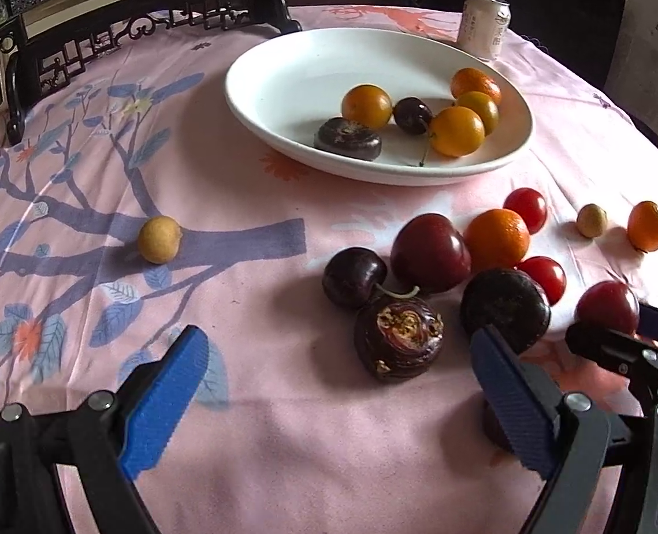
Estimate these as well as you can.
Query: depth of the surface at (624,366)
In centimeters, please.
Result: The surface at (624,366) sits about 11.1 centimeters away.
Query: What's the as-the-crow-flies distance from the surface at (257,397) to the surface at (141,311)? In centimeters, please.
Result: I get 7.5 centimeters.
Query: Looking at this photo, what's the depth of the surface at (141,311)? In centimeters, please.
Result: About 16.5 centimeters from the camera.
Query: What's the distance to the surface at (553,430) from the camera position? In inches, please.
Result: It's about 2.5 inches away.
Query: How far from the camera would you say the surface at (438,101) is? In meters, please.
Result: Roughly 0.291 meters.
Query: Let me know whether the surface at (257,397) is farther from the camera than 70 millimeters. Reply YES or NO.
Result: YES
